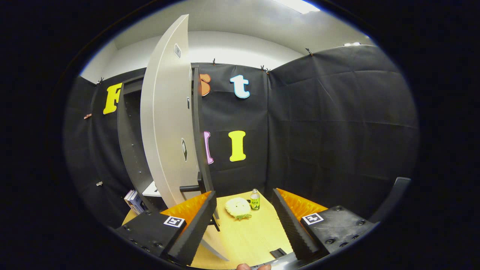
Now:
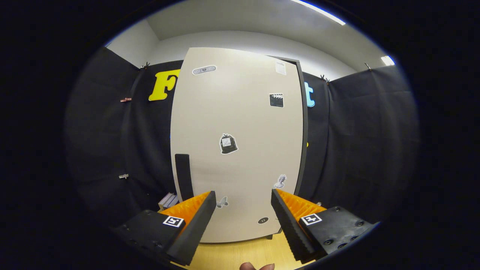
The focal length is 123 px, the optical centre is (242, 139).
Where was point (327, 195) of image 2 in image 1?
[278, 181]
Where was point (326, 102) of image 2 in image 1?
[264, 91]
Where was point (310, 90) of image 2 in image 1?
[245, 82]
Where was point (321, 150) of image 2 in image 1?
[262, 138]
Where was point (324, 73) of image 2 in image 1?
[265, 63]
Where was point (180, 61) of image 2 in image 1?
[127, 73]
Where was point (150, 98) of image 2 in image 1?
[104, 112]
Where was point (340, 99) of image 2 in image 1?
[278, 87]
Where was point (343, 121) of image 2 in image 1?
[281, 108]
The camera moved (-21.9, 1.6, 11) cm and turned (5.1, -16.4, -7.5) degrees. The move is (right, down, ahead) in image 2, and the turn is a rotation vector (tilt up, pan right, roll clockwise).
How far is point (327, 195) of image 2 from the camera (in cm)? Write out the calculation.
Match in image 1: (278, 181)
Lens distortion: too large to triangulate
Depth: about 87.2 cm
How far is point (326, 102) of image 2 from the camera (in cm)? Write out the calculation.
Match in image 1: (264, 91)
Lens distortion: too large to triangulate
Depth: about 90.4 cm
